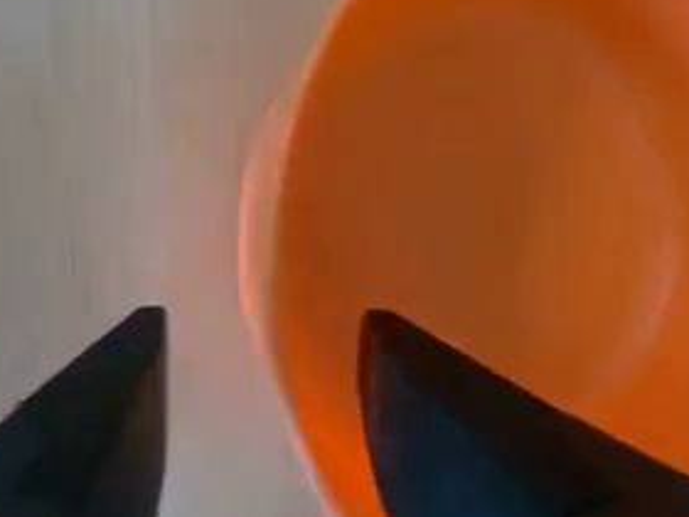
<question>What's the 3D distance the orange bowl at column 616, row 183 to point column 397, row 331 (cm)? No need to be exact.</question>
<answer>Straight line: 7 cm.</answer>
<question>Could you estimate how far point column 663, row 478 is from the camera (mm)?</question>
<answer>I'd say 70 mm.</answer>
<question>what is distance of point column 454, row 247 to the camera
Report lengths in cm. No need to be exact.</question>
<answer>Roughly 14 cm.</answer>
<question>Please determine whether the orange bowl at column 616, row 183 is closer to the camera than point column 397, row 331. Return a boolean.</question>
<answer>false</answer>
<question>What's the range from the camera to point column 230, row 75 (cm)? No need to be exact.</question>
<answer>I'd estimate 12 cm.</answer>
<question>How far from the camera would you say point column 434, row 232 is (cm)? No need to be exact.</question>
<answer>Looks like 14 cm.</answer>
